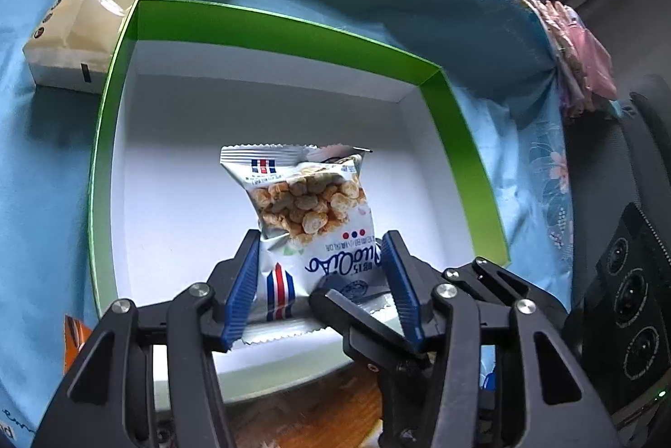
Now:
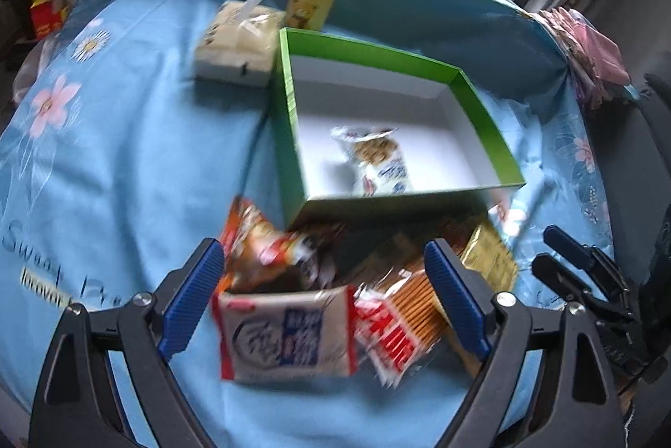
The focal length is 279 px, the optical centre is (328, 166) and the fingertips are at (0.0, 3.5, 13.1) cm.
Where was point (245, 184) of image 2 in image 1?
[83, 287]
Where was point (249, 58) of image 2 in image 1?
[86, 57]
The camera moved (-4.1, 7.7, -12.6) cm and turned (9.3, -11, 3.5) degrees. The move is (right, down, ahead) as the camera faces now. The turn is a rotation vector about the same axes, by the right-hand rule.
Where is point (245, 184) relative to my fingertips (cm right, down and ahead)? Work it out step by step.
In image 1: (83, 287)
Lens distortion: too large to triangulate
Depth by eye: about 24.1 cm
Right of the camera: about -7.4 cm
Down from the camera: about 1.6 cm
Offset = (right, down, depth) - fingertips = (-7.4, 1.6, 24.1) - (0.0, 3.5, 13.1) = (-7.4, -1.9, 11.0) cm
Between the fingers? no
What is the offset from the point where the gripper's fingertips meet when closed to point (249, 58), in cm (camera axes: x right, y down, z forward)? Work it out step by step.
In image 1: (86, 57)
Lens distortion: too large to triangulate
Depth by eye: about 27.3 cm
Right of the camera: about -8.4 cm
Down from the camera: about -11.5 cm
Offset = (right, down, depth) - fingertips = (-8.4, -11.5, 27.3) - (0.0, 3.5, 13.1) = (-8.4, -15.0, 14.2) cm
Between the fingers? no
